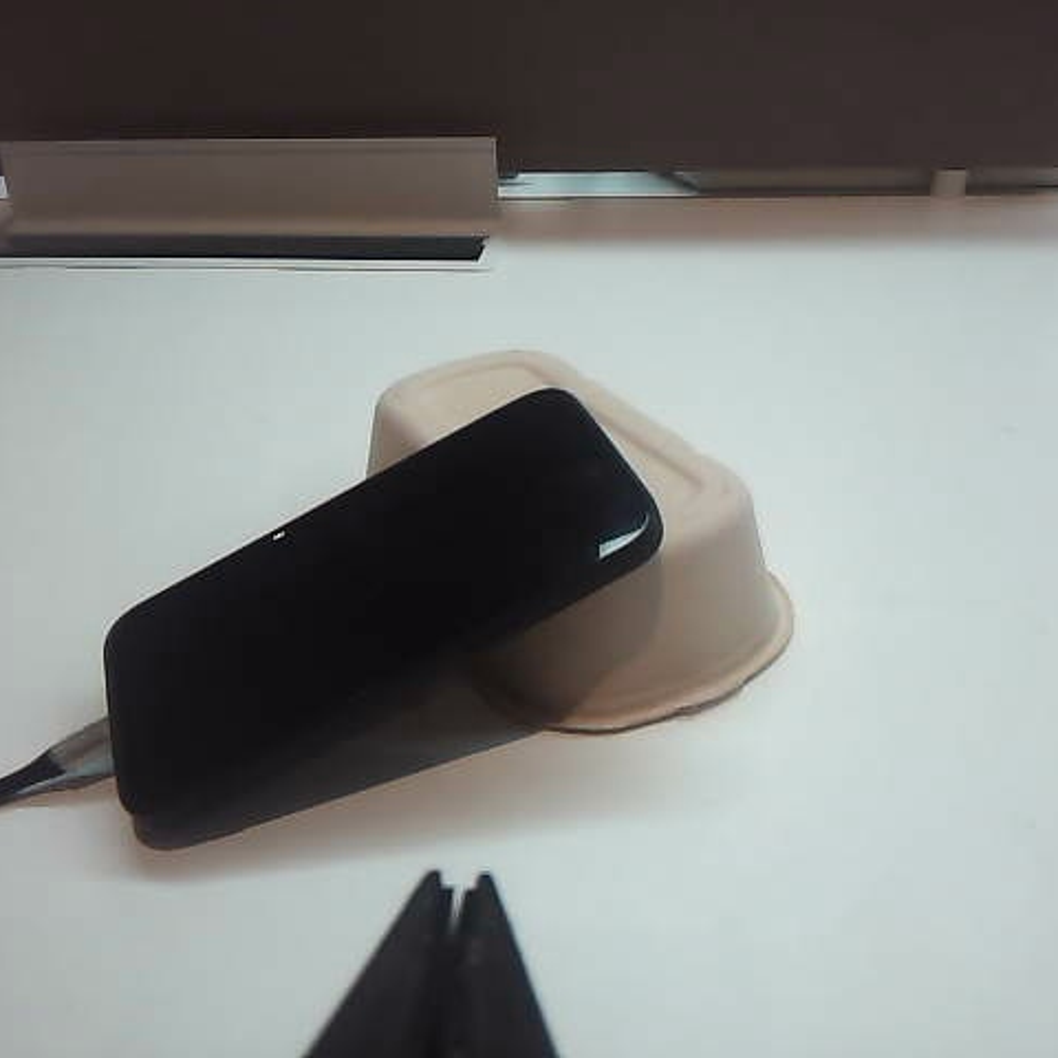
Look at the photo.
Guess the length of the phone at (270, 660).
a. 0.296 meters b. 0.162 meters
b
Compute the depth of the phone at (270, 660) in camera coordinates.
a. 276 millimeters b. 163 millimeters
a
